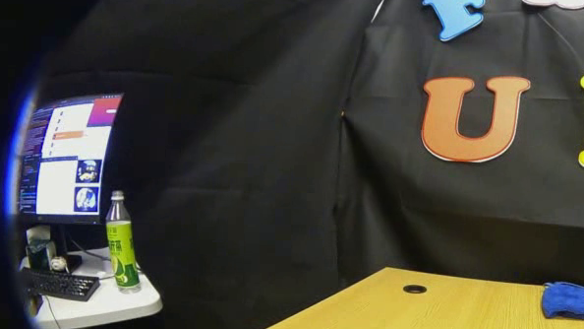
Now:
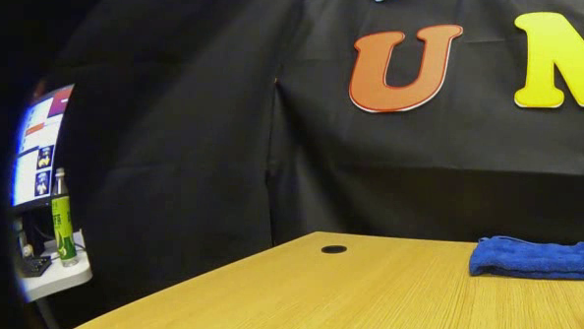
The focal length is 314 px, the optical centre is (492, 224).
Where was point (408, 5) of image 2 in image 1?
[474, 49]
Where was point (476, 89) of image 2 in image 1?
[543, 146]
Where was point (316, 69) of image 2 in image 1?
[384, 107]
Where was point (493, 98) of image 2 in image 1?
[558, 156]
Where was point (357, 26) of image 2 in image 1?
[424, 65]
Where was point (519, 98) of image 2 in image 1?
[583, 159]
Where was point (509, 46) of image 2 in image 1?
[574, 106]
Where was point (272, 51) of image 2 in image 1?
[337, 84]
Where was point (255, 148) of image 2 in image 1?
[322, 181]
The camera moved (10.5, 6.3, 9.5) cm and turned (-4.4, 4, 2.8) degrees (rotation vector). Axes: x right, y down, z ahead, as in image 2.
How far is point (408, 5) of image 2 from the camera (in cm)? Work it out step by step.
Same point in image 1: (474, 49)
Lens distortion: too large to triangulate
Depth by eye ≈ 67.3 cm
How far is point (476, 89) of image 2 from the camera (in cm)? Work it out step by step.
Same point in image 1: (543, 146)
Lens distortion: too large to triangulate
Depth by eye ≈ 65.4 cm
